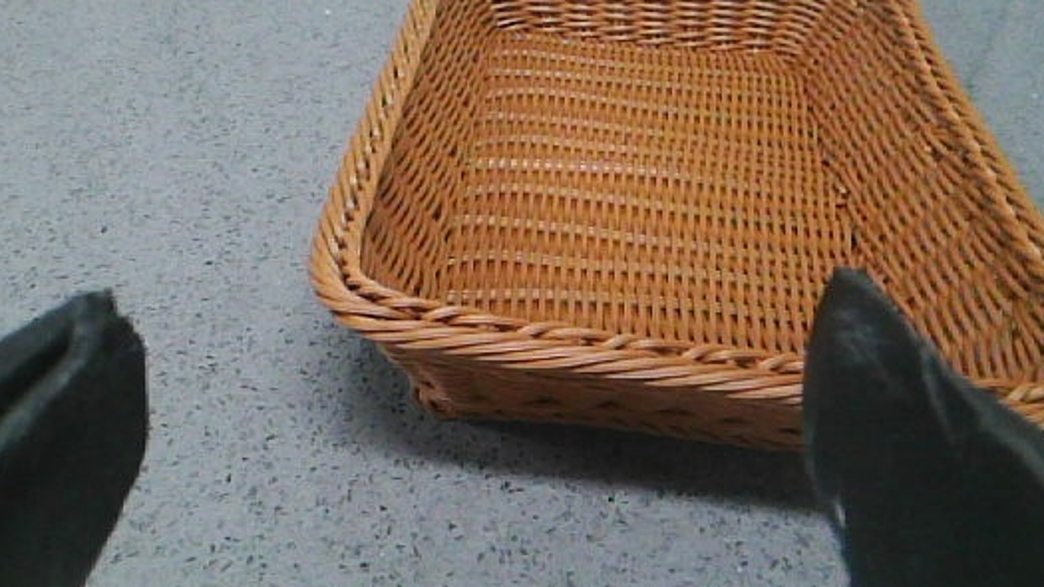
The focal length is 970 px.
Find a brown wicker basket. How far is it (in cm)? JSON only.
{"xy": [631, 134], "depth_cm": 46.5}
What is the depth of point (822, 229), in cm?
41.4
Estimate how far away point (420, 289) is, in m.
0.354
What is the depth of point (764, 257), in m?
0.396
